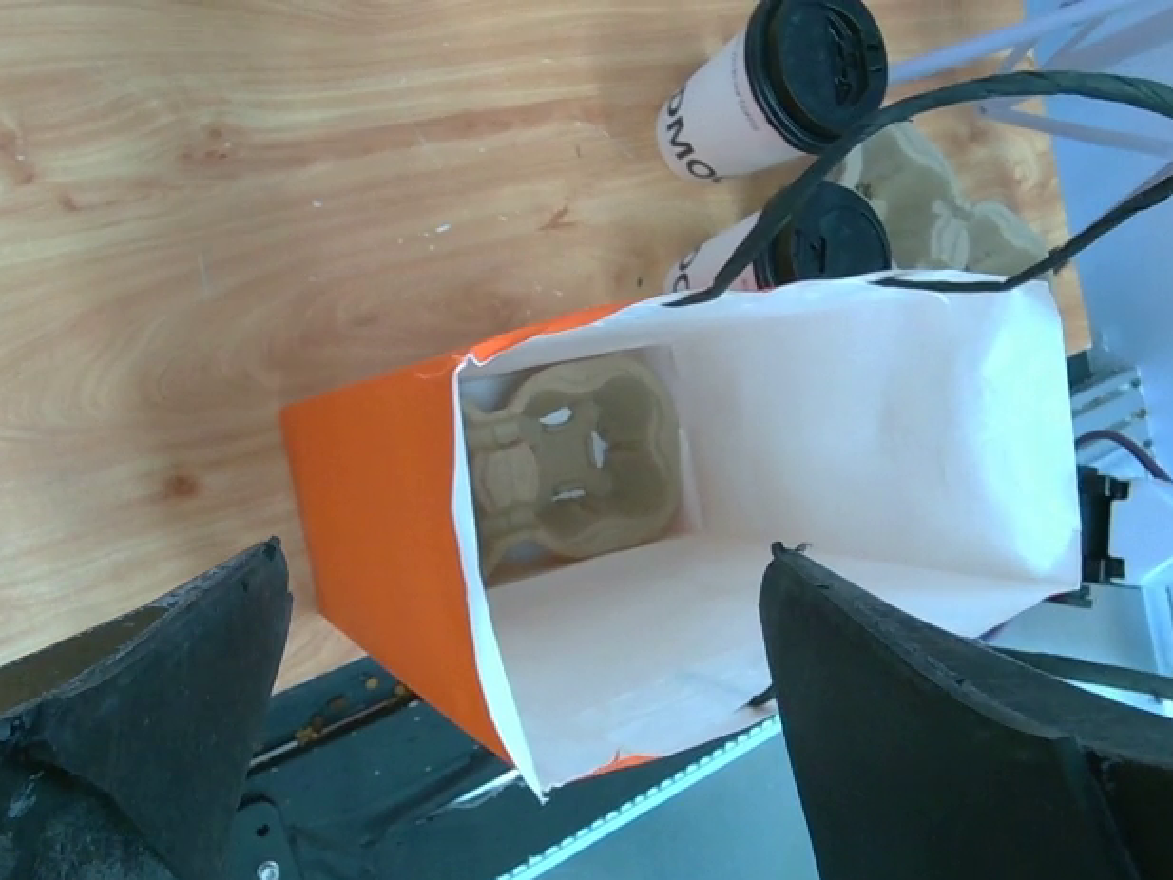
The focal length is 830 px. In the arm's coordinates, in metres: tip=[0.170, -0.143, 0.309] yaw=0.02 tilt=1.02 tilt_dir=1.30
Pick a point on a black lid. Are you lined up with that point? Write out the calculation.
Black lid: pixel (816, 46)
Going straight down, the gripper lands at: (275, 527)
Error right in the image ≈ 0.251 m
Error up in the image ≈ 0.257 m
Image right, in the arm's axes = (cos(yaw), sin(yaw)) = (cos(0.02), sin(0.02)) = (1.000, 0.020)
Image up, in the arm's axes = (-sin(yaw), cos(yaw)) = (-0.020, 1.000)
Move = error right × image right + error up × image up = 0.251 × (1.000, 0.020) + 0.257 × (-0.020, 1.000) = (0.246, 0.262) m
Goal = tip + move = (0.170, -0.143) + (0.246, 0.262) = (0.416, 0.119) m
Distance to move = √(0.246² + 0.262²) = 0.359 m
Lined up (within 0.02 m)? 0.359 ≥ 0.02, so no
